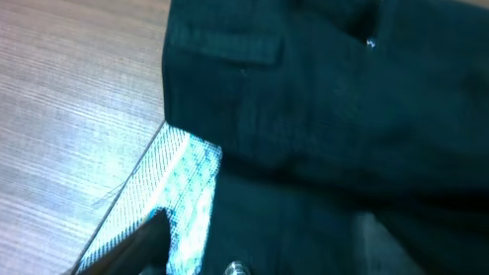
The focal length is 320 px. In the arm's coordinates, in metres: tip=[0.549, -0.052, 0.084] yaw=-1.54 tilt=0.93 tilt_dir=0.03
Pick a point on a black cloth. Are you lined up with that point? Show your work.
Black cloth: pixel (419, 129)
Spot straight below the gripper: (265, 243)
Offset right in the picture ~ 0.078 m
Offset up in the picture ~ 0.053 m
Picture right, in the arm's axes = (cos(yaw), sin(yaw)) = (cos(-1.54), sin(-1.54)) = (0.031, -1.000)
Picture up, in the arm's axes = (-sin(yaw), cos(yaw)) = (1.000, 0.031)
Move = offset right * picture right + offset up * picture up = 0.078 * (0.031, -1.000) + 0.053 * (1.000, 0.031) = (0.055, -0.076) m
New position = tip + move = (0.549, -0.052) + (0.055, -0.076) = (0.604, -0.128) m
Distance to move = sqrt(0.055**2 + (-0.076)**2) = 0.094 m
Lined up (within 0.02 m)? 0.094 >= 0.02, so no
